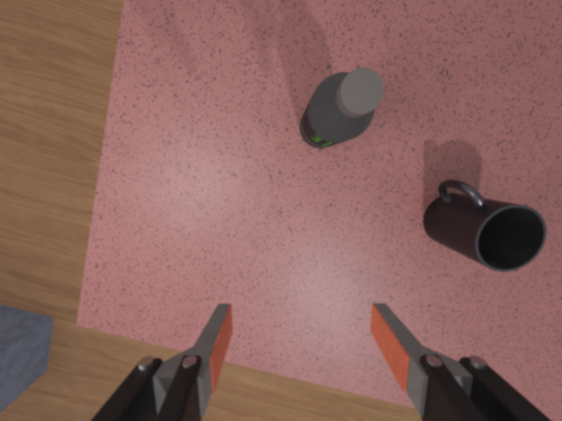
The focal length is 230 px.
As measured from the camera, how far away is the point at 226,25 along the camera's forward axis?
0.980 feet

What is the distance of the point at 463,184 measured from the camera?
0.27 meters

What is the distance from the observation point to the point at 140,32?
0.982ft

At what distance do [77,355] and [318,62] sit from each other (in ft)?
5.36

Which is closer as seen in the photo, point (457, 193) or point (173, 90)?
point (173, 90)

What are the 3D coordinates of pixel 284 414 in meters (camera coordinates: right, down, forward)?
(0.021, 1.082, 1.245)

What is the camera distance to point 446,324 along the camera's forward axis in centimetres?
38.9

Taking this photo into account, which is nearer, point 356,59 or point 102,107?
point 356,59

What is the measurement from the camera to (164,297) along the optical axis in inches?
14.74

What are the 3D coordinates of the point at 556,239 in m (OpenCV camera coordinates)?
(0.422, 0.044, 0.360)

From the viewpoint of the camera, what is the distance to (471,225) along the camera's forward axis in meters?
0.27

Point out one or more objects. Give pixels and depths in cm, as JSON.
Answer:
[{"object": "bottle", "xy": [349, 100], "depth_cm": 16.4}, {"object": "mug", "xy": [499, 235], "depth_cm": 30.8}]

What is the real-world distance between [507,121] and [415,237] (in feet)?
0.65

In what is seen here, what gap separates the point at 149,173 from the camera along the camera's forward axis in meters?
0.34

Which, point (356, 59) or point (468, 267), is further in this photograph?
point (468, 267)

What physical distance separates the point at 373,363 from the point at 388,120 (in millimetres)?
395

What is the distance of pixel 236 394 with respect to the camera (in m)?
1.22

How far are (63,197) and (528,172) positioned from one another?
1447mm
